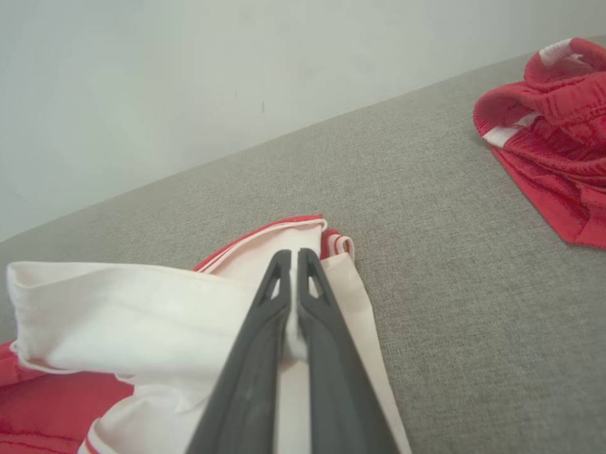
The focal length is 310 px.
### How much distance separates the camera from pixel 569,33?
approx. 0.408 m

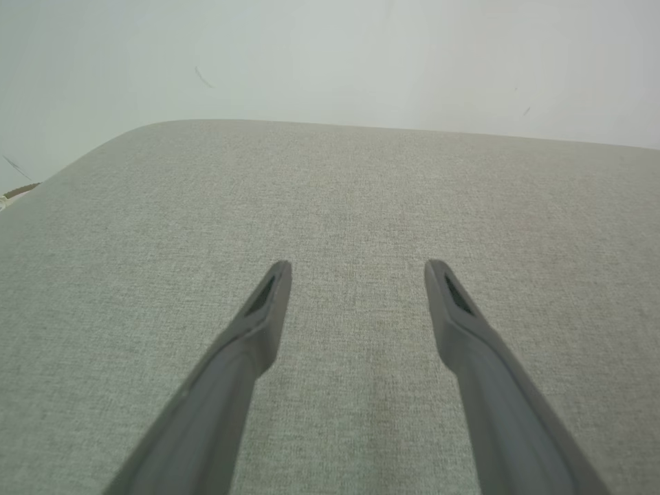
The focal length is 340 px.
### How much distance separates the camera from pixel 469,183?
approx. 0.279 m

